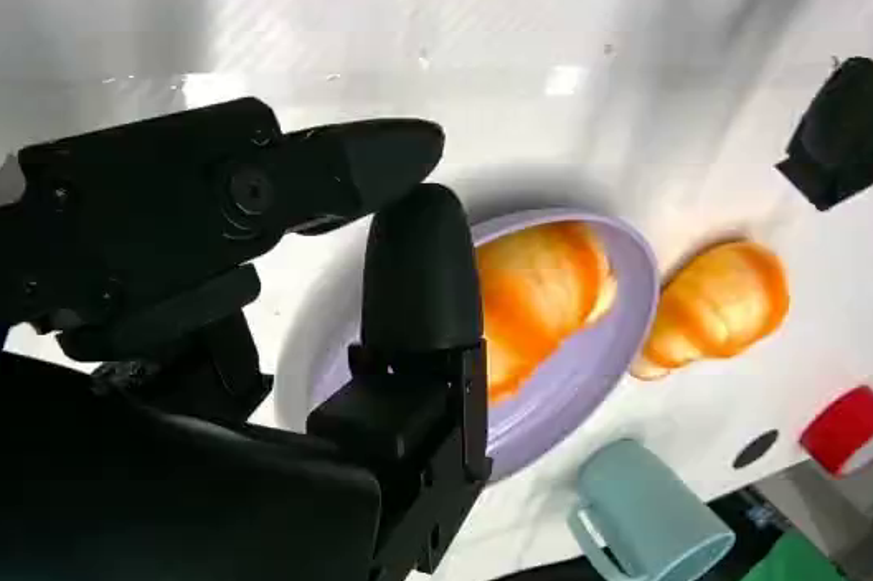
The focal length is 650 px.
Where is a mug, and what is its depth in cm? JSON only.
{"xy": [654, 522], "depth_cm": 44.1}
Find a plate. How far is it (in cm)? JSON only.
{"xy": [591, 372], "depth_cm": 37.2}
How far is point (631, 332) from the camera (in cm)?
35.2
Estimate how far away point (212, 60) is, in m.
0.187
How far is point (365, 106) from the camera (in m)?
0.219
